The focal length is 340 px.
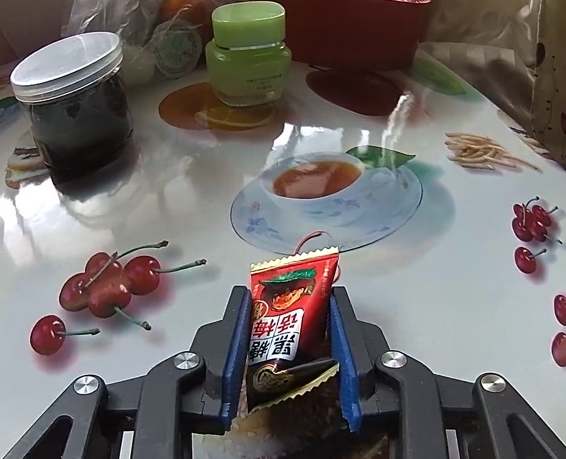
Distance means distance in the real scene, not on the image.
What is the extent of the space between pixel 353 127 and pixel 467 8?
1.695ft

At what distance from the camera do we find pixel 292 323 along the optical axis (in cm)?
10.5

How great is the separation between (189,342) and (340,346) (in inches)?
2.38

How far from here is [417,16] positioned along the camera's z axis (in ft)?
0.811

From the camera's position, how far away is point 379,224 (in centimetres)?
16.3

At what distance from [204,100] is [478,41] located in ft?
1.796

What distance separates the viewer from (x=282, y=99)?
0.737 feet

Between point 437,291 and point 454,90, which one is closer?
point 437,291

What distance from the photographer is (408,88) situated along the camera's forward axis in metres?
0.259

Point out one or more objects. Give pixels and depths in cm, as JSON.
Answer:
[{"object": "table", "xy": [452, 282], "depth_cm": 14.5}, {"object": "red packet", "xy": [289, 319], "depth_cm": 10.6}]

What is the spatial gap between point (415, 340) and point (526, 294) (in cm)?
7.8

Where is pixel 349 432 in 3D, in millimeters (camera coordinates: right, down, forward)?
(24, 74, 103)

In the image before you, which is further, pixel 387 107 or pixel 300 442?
pixel 387 107

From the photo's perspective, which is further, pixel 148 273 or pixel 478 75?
pixel 478 75

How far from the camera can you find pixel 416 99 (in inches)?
9.82

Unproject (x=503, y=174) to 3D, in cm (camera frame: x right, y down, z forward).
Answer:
(15.9, -3.8, 20.0)

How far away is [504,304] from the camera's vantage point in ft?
0.455

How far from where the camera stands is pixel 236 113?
208 mm
